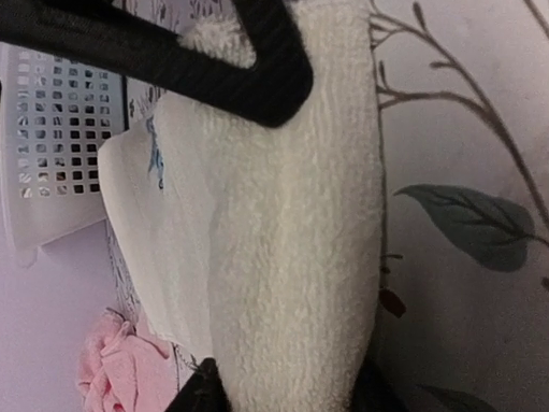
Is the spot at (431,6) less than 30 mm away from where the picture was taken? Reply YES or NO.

NO

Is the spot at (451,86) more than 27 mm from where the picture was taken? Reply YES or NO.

YES

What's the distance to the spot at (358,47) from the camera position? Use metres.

The camera is 0.078 m from the spot at (358,47).

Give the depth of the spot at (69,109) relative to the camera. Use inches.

About 9.7 in.

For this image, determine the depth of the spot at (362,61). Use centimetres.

It's roughly 7.9 cm from the lens.

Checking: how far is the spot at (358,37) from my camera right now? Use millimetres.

Roughly 78 mm from the viewpoint.

